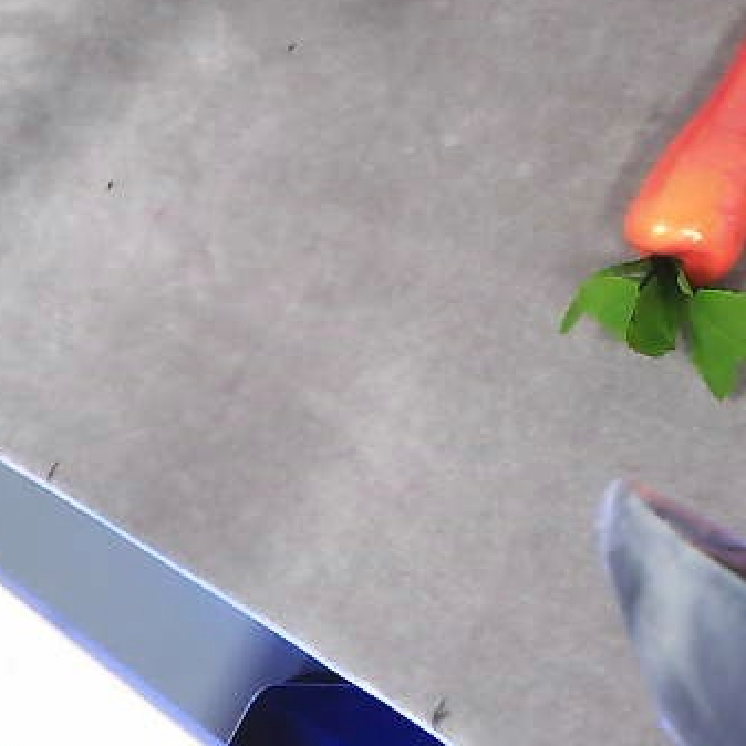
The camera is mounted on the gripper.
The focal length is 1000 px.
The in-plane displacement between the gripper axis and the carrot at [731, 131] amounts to 169 millimetres right and 4 millimetres up.
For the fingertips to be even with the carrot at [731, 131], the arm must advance 248 millimetres.
